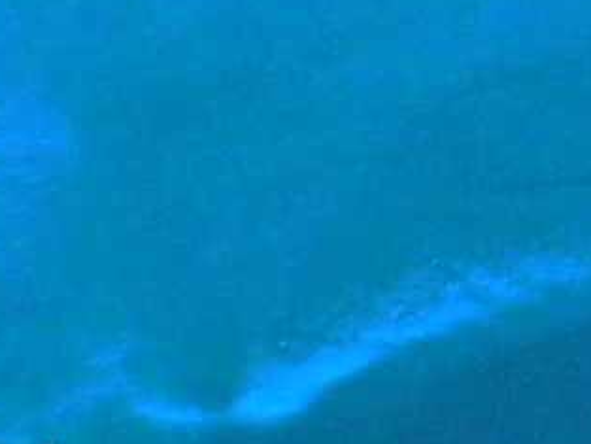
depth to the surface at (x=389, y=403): 4 in
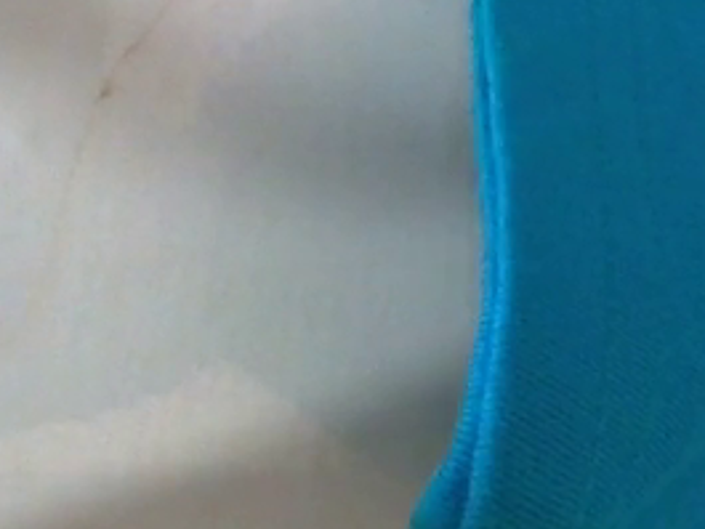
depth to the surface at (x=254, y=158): 5 in
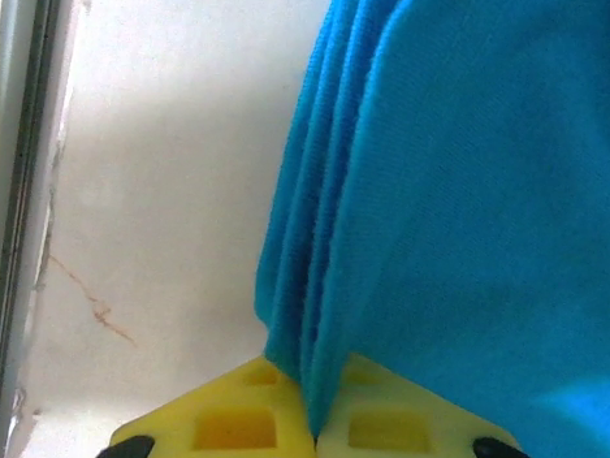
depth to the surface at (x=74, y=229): 4 in
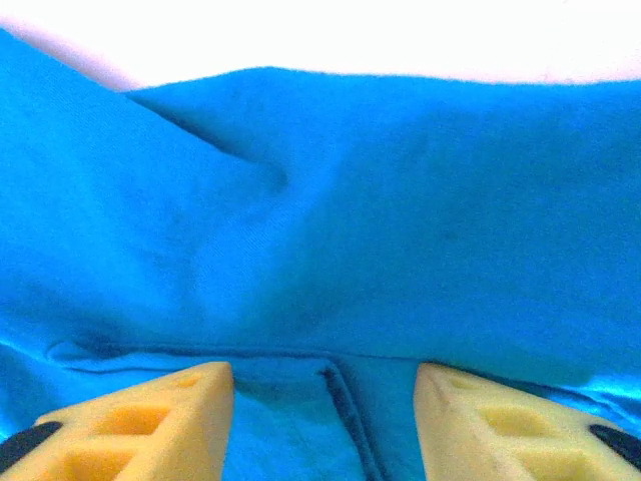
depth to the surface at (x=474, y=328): 3 in
